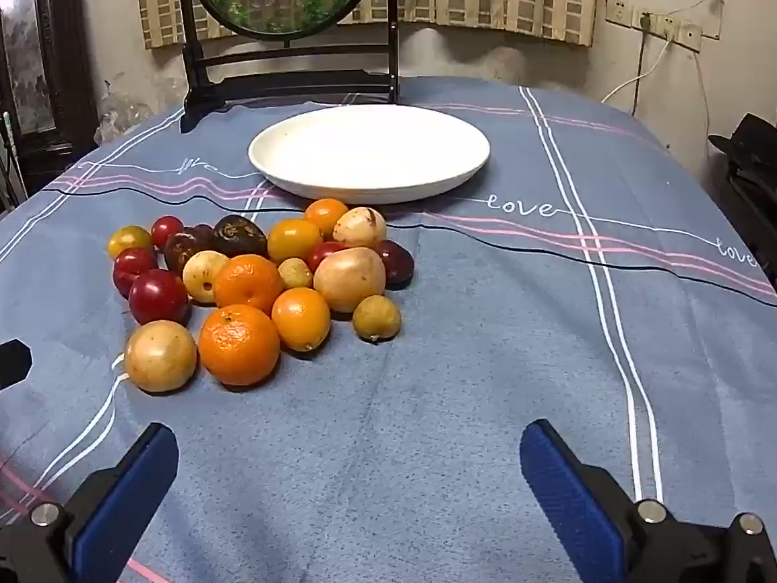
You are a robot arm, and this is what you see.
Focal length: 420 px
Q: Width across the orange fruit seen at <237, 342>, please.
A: 46 mm, roughly.
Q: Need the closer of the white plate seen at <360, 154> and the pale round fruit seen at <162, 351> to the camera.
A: The nearer one is the pale round fruit.
